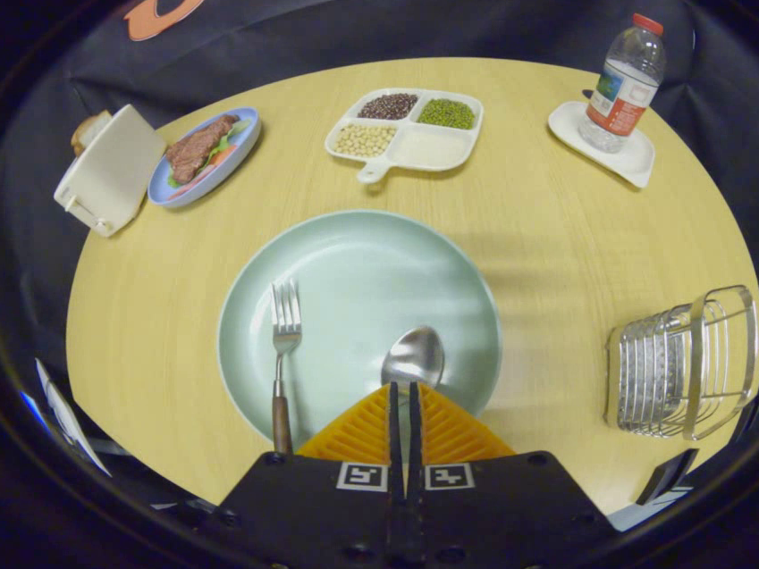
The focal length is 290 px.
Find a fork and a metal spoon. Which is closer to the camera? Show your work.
Fork: at (284, 295), depth ≈ 21.4 cm
Metal spoon: at (416, 357), depth ≈ 18.0 cm
Comparison: 18.0 < 21.4
Answer: metal spoon
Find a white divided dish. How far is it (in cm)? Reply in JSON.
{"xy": [427, 147], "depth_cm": 27.4}
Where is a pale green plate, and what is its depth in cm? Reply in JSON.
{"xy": [388, 280], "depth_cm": 21.4}
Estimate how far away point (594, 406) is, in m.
0.161
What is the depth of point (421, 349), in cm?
18.3
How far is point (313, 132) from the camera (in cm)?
32.6
